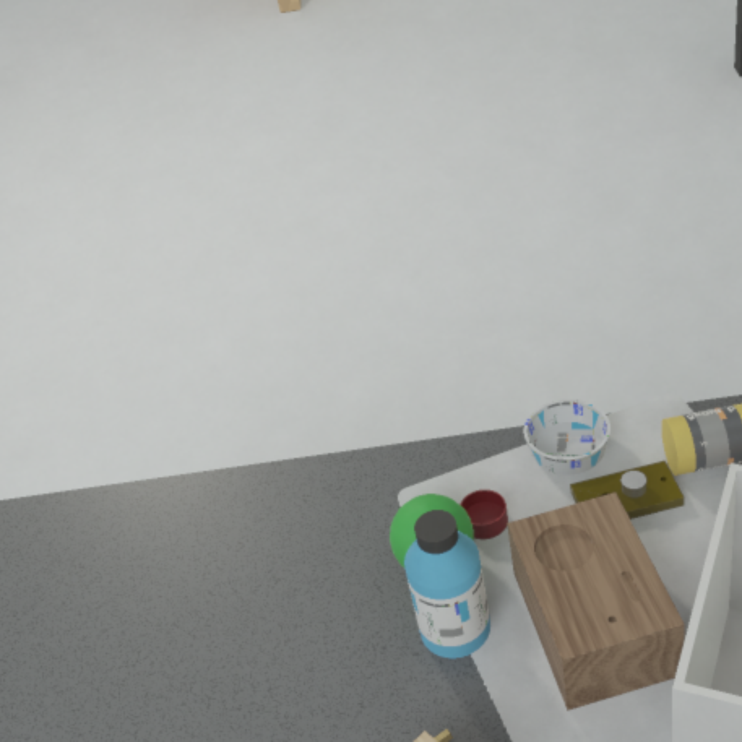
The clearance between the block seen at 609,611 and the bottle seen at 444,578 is 3.0 centimetres.
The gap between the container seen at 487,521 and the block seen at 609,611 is 4.2 centimetres.
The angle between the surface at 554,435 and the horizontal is 1°.
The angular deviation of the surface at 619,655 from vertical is 0°.
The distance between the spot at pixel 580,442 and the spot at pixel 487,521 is 12.0 centimetres.
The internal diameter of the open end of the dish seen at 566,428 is 7.0 centimetres.
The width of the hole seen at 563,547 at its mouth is 4.4 centimetres.
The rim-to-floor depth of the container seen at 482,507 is 1.4 centimetres.
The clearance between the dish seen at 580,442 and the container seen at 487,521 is 5.2 centimetres.
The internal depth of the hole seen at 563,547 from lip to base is 0.6 centimetres.
